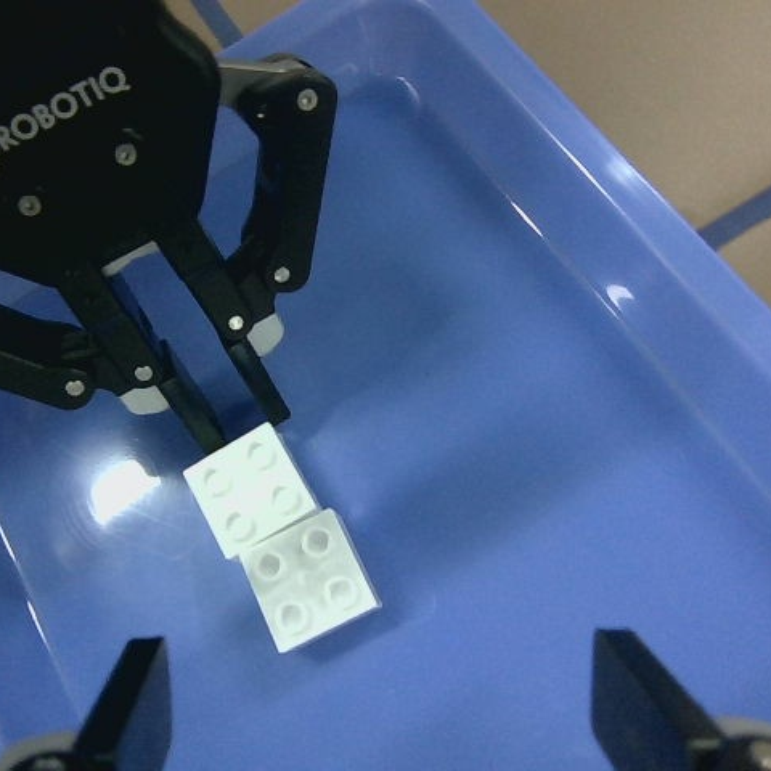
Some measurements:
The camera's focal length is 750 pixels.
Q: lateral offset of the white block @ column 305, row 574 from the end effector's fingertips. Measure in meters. 0.016 m left
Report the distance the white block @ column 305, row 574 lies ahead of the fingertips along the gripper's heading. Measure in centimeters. about 5.8 cm
